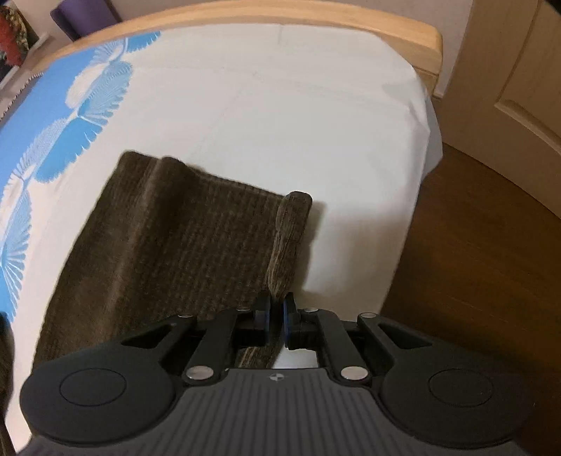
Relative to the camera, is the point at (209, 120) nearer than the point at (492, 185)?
yes

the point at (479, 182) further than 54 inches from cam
no

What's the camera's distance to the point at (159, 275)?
7.3 inches

